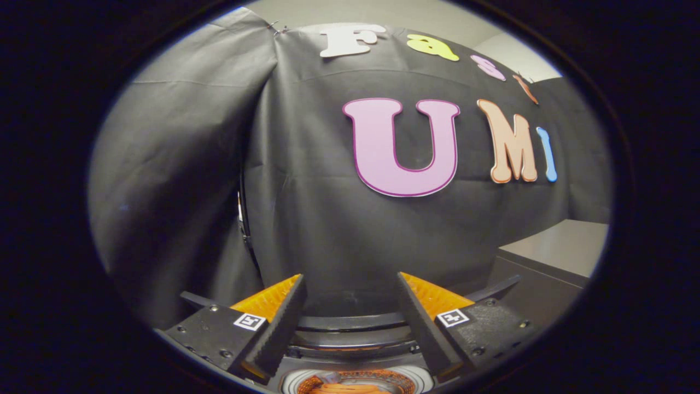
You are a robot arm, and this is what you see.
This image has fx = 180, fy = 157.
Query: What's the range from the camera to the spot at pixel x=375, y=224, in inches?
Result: 17.4 inches
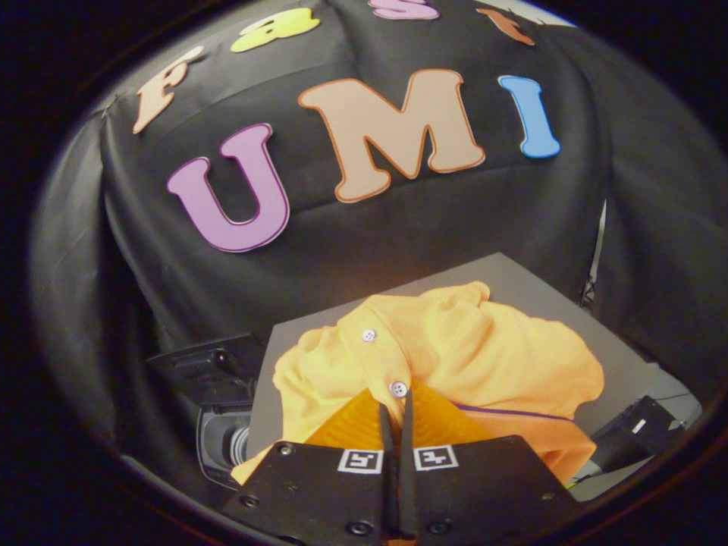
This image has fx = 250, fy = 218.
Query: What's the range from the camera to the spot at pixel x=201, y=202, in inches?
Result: 18.8 inches
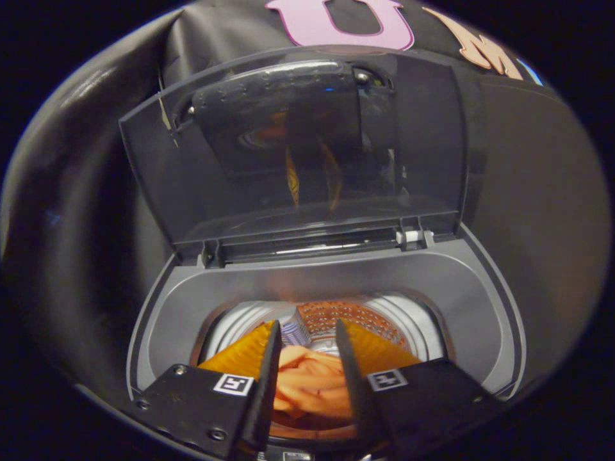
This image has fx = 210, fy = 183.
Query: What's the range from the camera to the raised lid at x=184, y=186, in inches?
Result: 7.3 inches
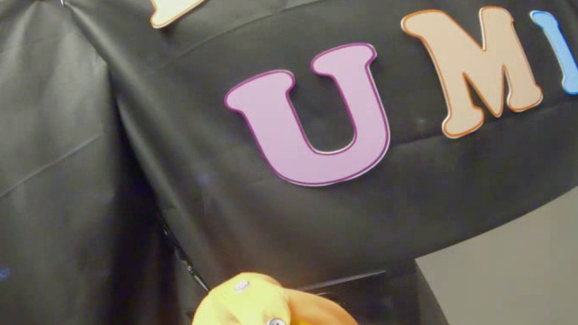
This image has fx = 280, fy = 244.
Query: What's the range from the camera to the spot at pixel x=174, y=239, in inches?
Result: 23.3 inches
